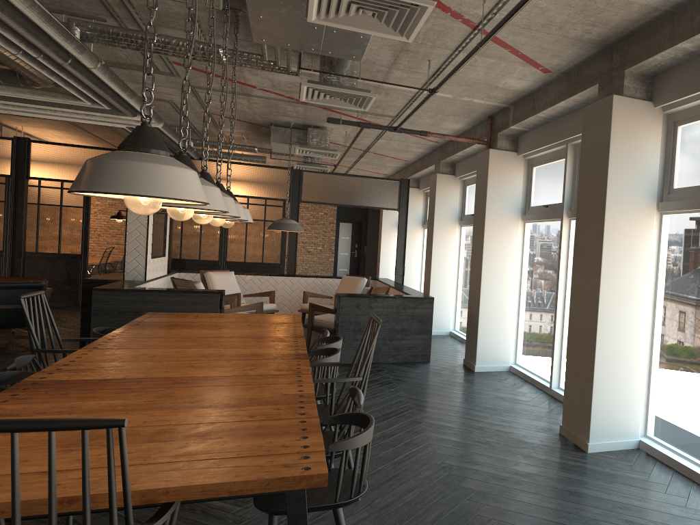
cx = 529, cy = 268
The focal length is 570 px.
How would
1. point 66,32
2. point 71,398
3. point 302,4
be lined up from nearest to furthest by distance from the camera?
1. point 71,398
2. point 302,4
3. point 66,32

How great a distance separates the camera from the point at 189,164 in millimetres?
2347

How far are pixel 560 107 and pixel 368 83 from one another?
2042 millimetres

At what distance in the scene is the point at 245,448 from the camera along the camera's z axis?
1.80 meters

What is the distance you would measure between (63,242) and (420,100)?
785cm

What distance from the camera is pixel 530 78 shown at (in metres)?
5.36

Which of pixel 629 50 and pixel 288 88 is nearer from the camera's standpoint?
pixel 629 50

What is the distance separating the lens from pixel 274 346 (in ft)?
11.5

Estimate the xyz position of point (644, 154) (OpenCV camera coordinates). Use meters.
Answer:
(0.87, -0.87, 4.33)

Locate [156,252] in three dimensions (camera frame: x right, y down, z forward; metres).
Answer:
(-4.93, -0.21, 7.50)

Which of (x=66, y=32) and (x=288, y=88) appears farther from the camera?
(x=288, y=88)

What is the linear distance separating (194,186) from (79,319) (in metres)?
9.22

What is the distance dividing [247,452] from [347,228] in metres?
16.7

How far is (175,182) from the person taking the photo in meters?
1.69

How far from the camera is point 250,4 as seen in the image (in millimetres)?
3448

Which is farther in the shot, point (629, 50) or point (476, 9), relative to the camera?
point (629, 50)

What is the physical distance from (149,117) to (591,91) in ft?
12.1

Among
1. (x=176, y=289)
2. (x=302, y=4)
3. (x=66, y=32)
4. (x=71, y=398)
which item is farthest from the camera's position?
(x=176, y=289)

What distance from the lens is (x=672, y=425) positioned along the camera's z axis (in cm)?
422

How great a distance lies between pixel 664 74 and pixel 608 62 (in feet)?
1.61

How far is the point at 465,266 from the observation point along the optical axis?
9.28 m

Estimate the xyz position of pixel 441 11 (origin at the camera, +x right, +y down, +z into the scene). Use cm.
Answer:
(-62, -178, 395)

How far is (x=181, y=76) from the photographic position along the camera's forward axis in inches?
238
